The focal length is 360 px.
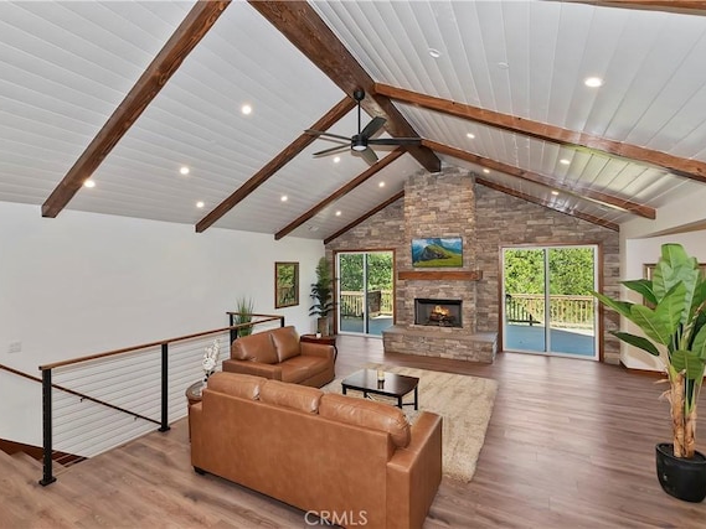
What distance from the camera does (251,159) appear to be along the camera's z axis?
5463mm

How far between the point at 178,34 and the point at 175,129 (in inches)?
54.7

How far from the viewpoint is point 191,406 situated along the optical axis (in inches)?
130

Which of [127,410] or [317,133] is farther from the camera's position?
[127,410]

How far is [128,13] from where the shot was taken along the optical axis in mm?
2768

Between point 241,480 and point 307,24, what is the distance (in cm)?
402

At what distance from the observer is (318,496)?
8.43 feet

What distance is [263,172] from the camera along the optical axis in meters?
5.90

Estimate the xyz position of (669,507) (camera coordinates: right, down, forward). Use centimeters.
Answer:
(248, 191, 291)

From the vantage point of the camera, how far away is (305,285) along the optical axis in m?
9.97

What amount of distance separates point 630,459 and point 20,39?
256 inches

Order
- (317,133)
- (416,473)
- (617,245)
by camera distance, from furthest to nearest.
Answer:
(617,245) > (317,133) > (416,473)

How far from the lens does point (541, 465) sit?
3.50 metres

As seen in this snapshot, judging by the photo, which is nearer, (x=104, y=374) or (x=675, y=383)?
(x=675, y=383)

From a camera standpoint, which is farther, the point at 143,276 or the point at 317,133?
the point at 143,276

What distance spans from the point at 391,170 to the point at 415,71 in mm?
4244

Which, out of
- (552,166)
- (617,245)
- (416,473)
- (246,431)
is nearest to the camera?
(416,473)

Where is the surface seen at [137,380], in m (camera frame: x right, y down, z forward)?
(-3.54, 1.91, 5.73)

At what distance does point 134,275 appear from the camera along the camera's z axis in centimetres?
574

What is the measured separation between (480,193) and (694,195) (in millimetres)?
4735

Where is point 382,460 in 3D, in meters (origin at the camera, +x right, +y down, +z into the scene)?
(0.19, 1.27, 2.33)

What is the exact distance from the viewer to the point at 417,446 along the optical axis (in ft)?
8.15

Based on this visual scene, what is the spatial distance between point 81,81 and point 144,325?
394 centimetres
